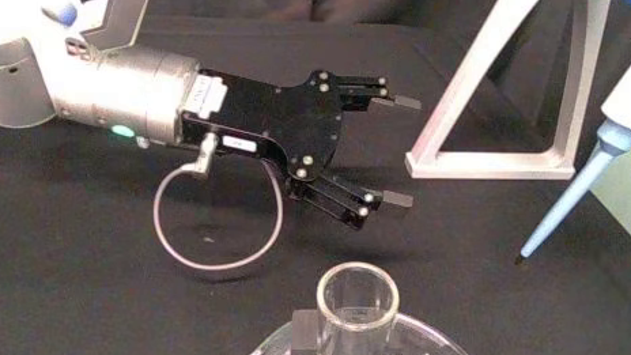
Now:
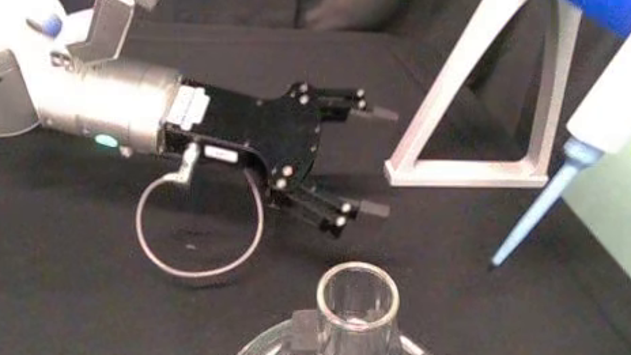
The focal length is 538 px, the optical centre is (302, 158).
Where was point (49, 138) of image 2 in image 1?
[66, 129]
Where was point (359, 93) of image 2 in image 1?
[381, 80]
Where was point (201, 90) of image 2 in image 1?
[219, 79]
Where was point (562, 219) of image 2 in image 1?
[591, 213]
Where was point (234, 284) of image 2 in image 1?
[253, 278]
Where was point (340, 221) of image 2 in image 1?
[363, 212]
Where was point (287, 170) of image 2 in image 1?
[308, 159]
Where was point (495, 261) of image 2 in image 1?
[521, 255]
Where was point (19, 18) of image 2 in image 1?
[34, 7]
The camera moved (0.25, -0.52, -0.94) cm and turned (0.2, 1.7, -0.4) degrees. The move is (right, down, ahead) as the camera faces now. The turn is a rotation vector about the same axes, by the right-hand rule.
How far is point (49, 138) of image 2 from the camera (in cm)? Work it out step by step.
Match in image 1: (66, 129)
Lens distortion: small
Without the rotation = (66, 129) rotated by (-0.2, -1.7, 0.4) degrees = (47, 129)
Disparity in y = 129 − 138 = -9 px, too small to triangulate
Depth ≈ 49.1 cm
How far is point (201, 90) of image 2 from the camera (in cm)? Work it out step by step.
Match in image 1: (219, 79)
Lens distortion: small
Without the rotation = (219, 79) rotated by (-0.2, -1.7, 0.4) degrees = (203, 80)
Disparity in y = 80 − 90 = -10 px
Pixels from centre = 80 − 158 = -78 px
Depth = (focal length × move down − pixels from centre × move ahead) ÷ disparity = (538 × (-0.52) − (-78) × (-0.94)) ÷ (-10) = (-279.76 − 73.32) ÷ (-10) = -353.08 ÷ (-10) = 35.3 cm
